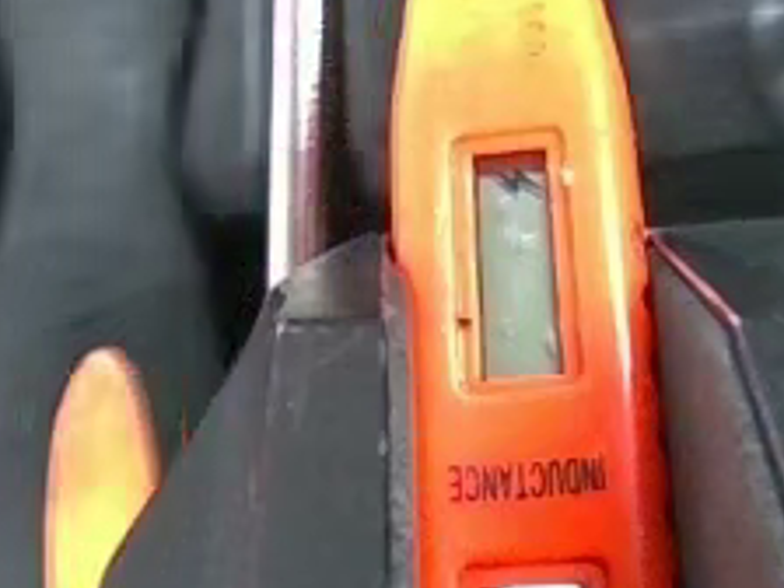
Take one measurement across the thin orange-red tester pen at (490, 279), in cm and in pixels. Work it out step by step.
Physical size ≈ 1.6 cm
Edge pixels: (405, 282), (646, 274)
Size in the image = √((646 − 405)² + (282 − 274)²) = 241 px
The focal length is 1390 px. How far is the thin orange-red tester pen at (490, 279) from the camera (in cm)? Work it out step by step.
Depth = focal length × physical size ÷ size in the image = 1390 × 1.6 ÷ 241 = 9.2 cm
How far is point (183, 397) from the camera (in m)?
0.11
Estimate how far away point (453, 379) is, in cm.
8.9
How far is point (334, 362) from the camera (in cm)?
8.1
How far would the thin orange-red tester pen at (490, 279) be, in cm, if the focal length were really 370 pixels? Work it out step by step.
Depth = focal length × physical size ÷ size in the image = 370 × 1.6 ÷ 241 = 2.5 cm
